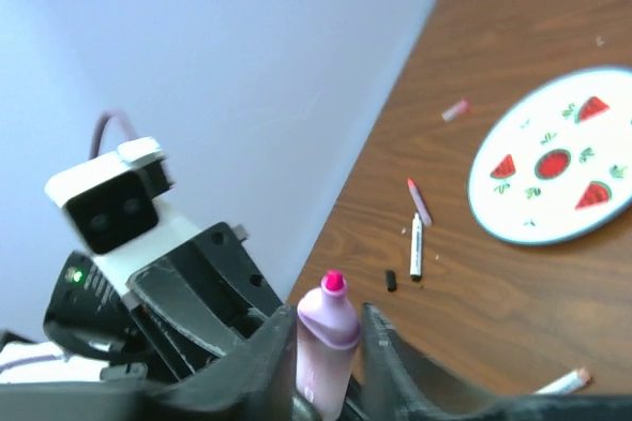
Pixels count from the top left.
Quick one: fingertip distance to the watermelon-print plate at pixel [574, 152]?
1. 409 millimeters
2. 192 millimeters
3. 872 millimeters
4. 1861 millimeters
1
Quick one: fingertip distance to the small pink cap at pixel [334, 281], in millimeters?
24 millimeters.
